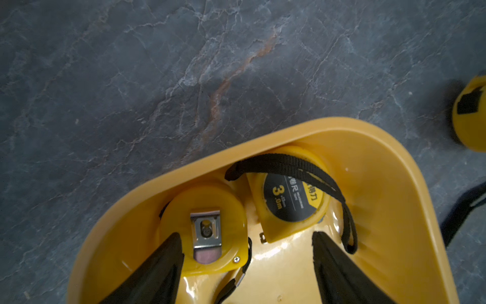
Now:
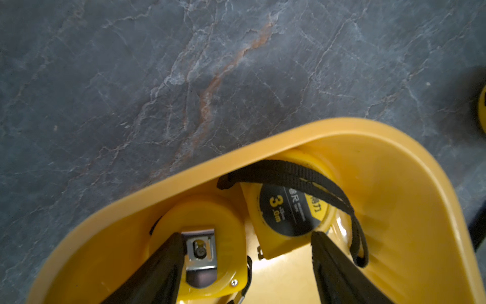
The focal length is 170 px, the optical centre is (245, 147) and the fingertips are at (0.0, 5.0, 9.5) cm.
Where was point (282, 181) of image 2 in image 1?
[284, 171]
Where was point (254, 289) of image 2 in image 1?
[254, 272]
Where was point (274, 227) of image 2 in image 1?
[275, 213]
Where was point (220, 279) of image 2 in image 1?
[224, 256]
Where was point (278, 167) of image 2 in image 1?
[280, 159]
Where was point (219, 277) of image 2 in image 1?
[223, 254]
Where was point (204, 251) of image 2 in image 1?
[210, 231]
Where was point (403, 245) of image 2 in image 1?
[386, 230]
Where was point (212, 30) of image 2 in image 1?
[223, 38]
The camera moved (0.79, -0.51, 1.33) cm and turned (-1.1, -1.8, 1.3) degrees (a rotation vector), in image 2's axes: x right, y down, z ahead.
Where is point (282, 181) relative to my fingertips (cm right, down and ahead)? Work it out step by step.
Same point in image 1: (284, 171)
Lens distortion: small
Corrected for the turn = (284, 171) rotated by (1.1, 1.8, -1.3) degrees = (290, 167)
Shift in y = 167 - 181 = -14 px
Pixels from centre = 167 - 147 = 20 px
Depth = (focal length * move down - pixels from centre * move ahead) / shift = (170 * (-0.51) - 20 * 1.33) / (-14) = (-86.7 - 26.6) / (-14) = -113.3 / (-14) = 8.1 cm
Right of the camera = (x - centre x) * depth / focal length = (282 - 245) * 8.1 / 170 = 1.8 cm
Down from the camera = (y - centre y) * depth / focal length = (181 - 147) * 8.1 / 170 = 1.6 cm
From the fingertips = (right, down, depth) - fingertips = (1.8, 1.6, 8.1) - (0.0, 5.0, 9.5) = (1.8, -3.4, -1.4) cm
Between the fingers? no
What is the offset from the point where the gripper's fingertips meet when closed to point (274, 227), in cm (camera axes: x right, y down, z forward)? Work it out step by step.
Same point in image 1: (275, 213)
Lens distortion: small
Corrected for the turn = (275, 213) rotated by (1.1, 1.8, -1.3) degrees = (282, 209)
Shift in y = 209 - 227 = -18 px
Pixels from centre = 209 - 147 = 62 px
Depth = (focal length * move down - pixels from centre * move ahead) / shift = (170 * (-0.51) - 62 * 1.33) / (-18) = (-86.7 - 82.46) / (-18) = -169.16 / (-18) = 9.4 cm
Right of the camera: about 1.6 cm
Down from the camera: about 4.1 cm
From the fingertips = (right, down, depth) - fingertips = (1.6, 4.1, 9.4) - (0.0, 5.0, 9.5) = (1.6, -0.9, -0.1) cm
Between the fingers? yes
